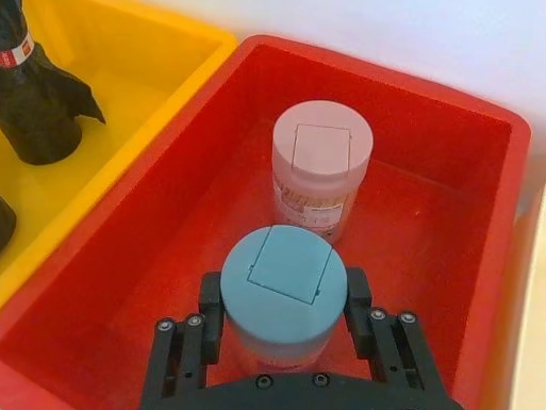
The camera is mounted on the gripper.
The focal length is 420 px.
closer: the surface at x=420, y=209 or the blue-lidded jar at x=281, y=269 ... the blue-lidded jar at x=281, y=269
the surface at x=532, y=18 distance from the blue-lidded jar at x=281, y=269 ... 18 cm
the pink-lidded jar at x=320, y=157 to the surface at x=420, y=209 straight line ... 11 cm
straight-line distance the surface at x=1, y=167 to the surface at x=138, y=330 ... 16 cm
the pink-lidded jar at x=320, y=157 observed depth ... 20 cm
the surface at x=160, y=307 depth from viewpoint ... 24 cm
